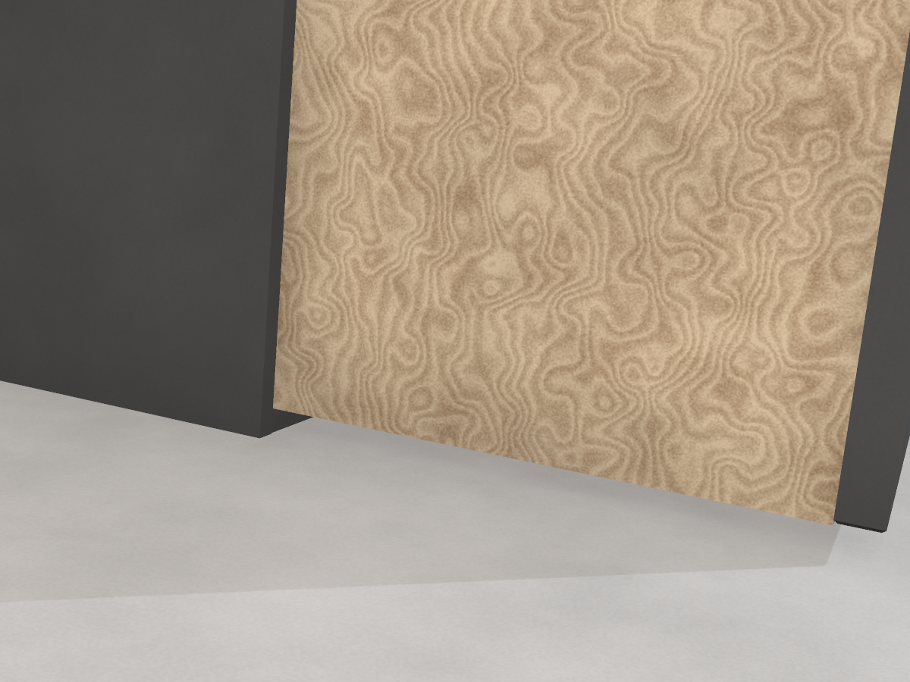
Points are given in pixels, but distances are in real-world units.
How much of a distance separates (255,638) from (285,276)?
5.67 inches

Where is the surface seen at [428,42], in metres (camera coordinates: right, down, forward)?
(-0.007, -0.078, 0.301)

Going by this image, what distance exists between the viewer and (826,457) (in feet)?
0.898

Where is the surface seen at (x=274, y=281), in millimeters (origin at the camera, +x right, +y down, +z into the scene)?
(-50, -17, 321)

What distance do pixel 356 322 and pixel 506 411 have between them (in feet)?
0.164

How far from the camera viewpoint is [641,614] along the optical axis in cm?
22.9

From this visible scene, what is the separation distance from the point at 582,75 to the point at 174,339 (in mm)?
139

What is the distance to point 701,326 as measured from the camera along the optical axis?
282 millimetres

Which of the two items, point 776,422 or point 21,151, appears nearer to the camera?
point 776,422

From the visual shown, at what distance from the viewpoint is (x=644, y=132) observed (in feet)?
0.921

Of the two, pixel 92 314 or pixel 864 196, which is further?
pixel 92 314

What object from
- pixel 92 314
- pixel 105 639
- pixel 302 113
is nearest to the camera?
pixel 105 639

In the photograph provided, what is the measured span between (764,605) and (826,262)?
82 millimetres

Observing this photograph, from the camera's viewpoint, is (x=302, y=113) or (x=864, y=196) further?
(x=302, y=113)

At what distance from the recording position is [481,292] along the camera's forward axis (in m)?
0.304

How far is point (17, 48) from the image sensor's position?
34.3 cm

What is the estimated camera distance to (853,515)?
0.271 m

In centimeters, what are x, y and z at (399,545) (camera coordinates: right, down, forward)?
(-1.2, 4.5, 25.5)

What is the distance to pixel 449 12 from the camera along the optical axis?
0.297 meters

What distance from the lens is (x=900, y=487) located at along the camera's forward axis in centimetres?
33.4

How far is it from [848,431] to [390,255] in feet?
0.415

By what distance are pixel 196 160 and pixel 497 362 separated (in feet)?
0.336

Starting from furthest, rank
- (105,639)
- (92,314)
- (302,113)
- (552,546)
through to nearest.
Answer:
(92,314) > (302,113) > (552,546) > (105,639)
